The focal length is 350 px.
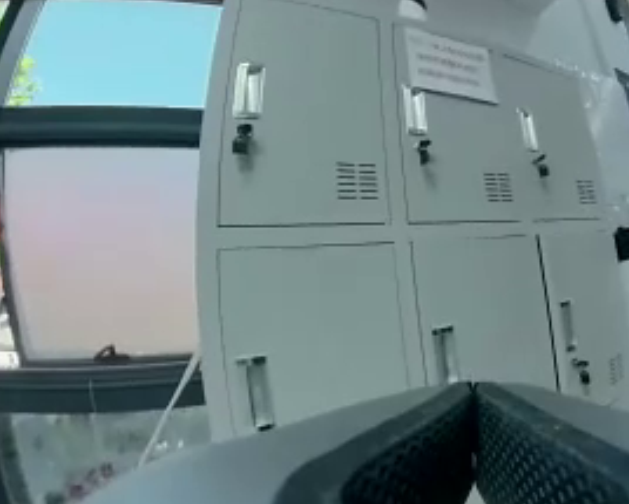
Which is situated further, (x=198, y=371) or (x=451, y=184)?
(x=198, y=371)

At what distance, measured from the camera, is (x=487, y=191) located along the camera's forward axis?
2.085 ft

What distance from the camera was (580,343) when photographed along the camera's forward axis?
62.2 centimetres

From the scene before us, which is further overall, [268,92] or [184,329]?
[184,329]

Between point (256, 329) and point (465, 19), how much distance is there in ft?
5.122

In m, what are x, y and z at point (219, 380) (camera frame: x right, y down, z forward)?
(-0.138, 0.177, 0.521)

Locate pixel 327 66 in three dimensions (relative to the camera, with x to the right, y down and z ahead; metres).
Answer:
(0.005, -0.330, 0.608)

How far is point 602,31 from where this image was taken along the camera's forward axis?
60.95 inches

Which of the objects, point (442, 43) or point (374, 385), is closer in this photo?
point (374, 385)

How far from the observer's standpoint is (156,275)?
1325mm

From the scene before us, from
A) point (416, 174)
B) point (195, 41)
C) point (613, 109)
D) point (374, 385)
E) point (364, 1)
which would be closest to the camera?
point (374, 385)

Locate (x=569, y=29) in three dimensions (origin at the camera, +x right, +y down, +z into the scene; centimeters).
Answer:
(139.5, -136.1, 146.5)

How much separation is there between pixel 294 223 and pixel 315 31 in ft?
1.197

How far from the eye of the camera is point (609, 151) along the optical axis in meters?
0.868

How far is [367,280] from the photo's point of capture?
57.2cm

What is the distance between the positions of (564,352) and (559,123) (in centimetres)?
58.5

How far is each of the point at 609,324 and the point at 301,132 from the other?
0.818 m

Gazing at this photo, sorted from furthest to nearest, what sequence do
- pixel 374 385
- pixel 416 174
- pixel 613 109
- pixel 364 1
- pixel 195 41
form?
pixel 195 41 > pixel 364 1 > pixel 613 109 > pixel 416 174 > pixel 374 385

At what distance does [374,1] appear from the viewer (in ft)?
4.011

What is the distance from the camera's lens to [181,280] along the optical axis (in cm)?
133.4

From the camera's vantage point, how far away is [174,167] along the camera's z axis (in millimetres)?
1368

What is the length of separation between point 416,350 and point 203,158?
1.473ft

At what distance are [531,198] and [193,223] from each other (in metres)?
1.137
